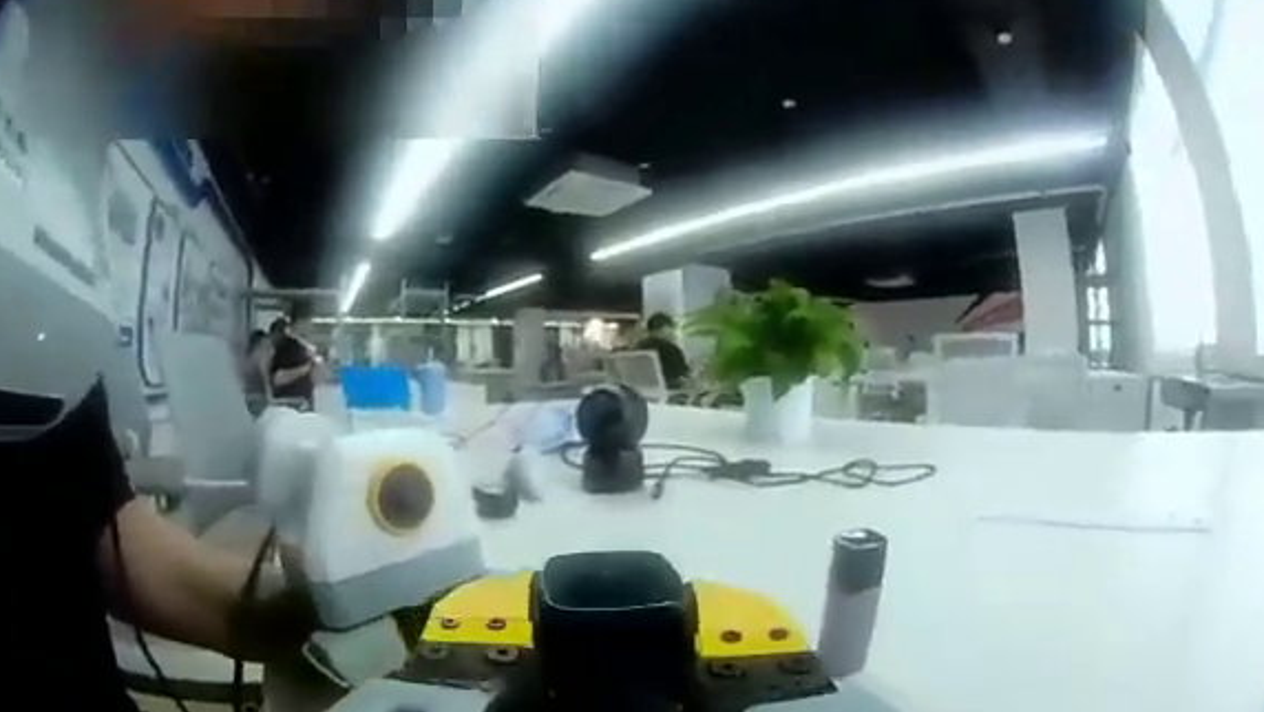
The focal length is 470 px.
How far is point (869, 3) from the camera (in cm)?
164.4
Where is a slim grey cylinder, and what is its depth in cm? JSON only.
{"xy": [860, 551], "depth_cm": 19.3}
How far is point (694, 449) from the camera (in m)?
0.84
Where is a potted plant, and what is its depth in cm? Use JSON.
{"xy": [781, 339], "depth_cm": 81.6}
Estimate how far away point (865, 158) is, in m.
3.29
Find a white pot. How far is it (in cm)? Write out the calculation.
Pixel: (781, 419)
Endpoints: (745, 410), (812, 410)
Apparent size = 812 - 745 = 67 px
Physical size: about 13.4 cm
Distance from the camera = focal length * physical size / apparent size = 470 * 13.4 / 67 = 94.0 cm
